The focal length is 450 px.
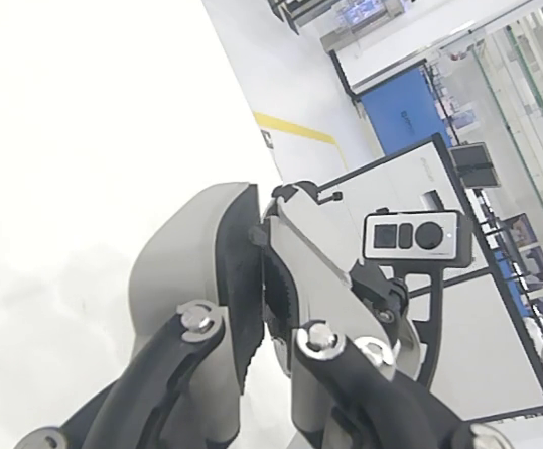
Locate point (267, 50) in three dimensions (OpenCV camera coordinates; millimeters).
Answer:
(-26, -910, 2262)

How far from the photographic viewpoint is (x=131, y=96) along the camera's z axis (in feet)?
1.277

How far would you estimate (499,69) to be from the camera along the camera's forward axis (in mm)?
3886

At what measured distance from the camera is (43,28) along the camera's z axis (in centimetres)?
31.3

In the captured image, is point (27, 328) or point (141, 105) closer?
point (27, 328)

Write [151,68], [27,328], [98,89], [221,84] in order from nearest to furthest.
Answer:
1. [27,328]
2. [98,89]
3. [151,68]
4. [221,84]

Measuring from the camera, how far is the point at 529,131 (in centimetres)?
395.4

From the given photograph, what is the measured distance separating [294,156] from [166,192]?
1.767m

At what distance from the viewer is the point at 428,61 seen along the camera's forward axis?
320.8cm

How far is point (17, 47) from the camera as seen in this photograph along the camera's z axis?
286 mm

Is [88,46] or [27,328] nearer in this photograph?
[27,328]

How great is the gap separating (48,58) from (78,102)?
1.42 inches

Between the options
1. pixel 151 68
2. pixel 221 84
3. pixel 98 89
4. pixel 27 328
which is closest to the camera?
pixel 27 328

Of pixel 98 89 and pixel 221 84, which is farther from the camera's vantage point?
pixel 221 84

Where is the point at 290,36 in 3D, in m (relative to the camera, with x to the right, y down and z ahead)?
(0.114, -1.190, 2.740)

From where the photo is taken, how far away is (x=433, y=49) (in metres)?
3.013

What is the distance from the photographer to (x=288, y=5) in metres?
2.701

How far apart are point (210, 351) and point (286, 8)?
294.5cm

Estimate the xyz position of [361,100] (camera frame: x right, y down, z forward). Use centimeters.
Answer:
(67.5, -95.9, 338.1)

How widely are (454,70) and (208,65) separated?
3890mm

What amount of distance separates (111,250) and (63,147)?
0.078 m

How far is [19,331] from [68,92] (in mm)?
176

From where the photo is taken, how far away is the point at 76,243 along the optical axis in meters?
0.282
